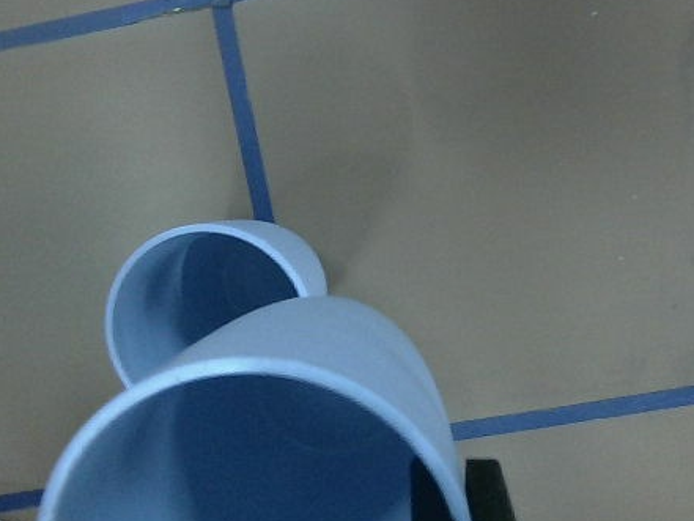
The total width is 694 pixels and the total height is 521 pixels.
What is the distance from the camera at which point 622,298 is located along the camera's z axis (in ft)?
1.160

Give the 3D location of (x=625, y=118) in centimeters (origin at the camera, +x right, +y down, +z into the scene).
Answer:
(13.3, -6.8, 34.0)

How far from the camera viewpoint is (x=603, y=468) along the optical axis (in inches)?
14.50

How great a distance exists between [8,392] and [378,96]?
249 mm

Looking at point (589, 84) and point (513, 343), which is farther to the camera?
point (513, 343)

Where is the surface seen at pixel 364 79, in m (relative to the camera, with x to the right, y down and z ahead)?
(0.008, -0.088, 0.354)

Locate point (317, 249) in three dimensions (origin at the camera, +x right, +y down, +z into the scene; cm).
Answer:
(-1.5, -0.6, 37.0)

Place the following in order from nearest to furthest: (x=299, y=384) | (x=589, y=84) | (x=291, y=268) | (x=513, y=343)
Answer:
(x=299, y=384) < (x=291, y=268) < (x=589, y=84) < (x=513, y=343)

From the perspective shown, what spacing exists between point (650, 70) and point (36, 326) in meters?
0.335

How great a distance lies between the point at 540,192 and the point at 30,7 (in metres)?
0.267

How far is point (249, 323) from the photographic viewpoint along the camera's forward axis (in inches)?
7.18

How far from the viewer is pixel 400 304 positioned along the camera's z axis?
36.8 centimetres

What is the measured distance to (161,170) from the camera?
1.226 feet

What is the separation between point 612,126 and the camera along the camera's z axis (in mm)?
342

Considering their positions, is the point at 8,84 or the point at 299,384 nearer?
the point at 299,384

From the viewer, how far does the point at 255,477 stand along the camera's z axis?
0.701 ft

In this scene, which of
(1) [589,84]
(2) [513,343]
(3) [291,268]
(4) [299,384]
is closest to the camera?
(4) [299,384]

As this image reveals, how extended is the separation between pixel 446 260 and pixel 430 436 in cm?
22.8

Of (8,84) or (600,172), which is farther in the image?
(8,84)

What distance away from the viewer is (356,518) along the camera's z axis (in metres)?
0.208

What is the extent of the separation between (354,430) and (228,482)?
0.151ft

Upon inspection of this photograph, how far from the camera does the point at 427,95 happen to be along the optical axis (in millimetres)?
351

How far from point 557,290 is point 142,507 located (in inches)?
9.59
